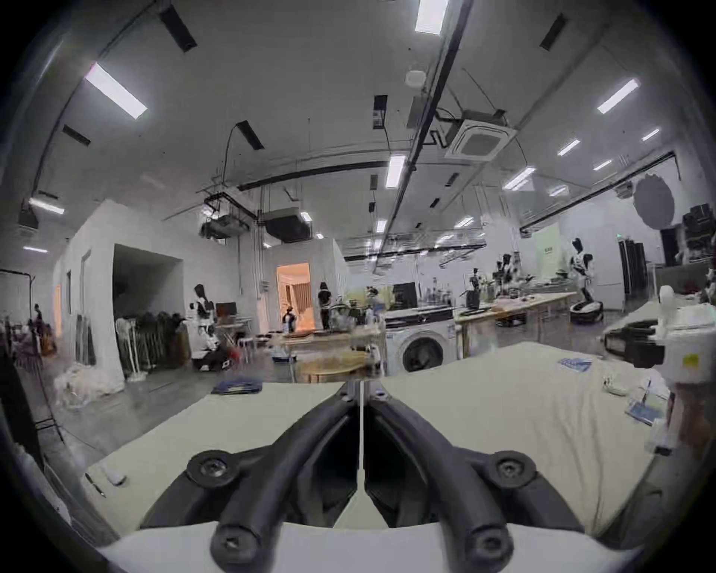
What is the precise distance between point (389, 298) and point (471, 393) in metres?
7.573

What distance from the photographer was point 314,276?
661.2 centimetres

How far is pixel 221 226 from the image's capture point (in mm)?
4918

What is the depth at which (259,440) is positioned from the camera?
1.787ft

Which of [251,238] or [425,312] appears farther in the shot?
[251,238]

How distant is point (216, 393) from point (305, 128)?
224.92 inches

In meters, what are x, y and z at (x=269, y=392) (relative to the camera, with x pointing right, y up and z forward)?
(-0.470, -0.558, 0.973)

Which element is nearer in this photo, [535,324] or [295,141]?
[535,324]

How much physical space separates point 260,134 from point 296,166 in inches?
64.39

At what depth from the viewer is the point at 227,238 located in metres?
5.881

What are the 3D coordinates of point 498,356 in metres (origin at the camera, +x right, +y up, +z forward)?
(0.833, -0.411, 1.049)

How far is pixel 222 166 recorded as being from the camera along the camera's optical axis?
15.860 feet

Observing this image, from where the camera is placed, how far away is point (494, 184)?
596.3cm

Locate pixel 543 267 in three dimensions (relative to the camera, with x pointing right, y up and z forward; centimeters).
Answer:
(462.7, 49.7, 399.0)

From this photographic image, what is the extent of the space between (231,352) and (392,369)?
3833mm

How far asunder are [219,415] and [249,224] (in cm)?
647.0

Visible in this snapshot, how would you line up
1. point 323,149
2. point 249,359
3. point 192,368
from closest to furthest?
point 192,368, point 249,359, point 323,149

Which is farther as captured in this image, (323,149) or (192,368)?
(323,149)

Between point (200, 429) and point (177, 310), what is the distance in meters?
4.854

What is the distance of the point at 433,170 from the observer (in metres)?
6.699

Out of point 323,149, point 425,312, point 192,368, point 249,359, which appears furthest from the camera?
point 323,149

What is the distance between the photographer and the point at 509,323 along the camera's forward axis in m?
3.641

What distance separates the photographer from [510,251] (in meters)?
5.754
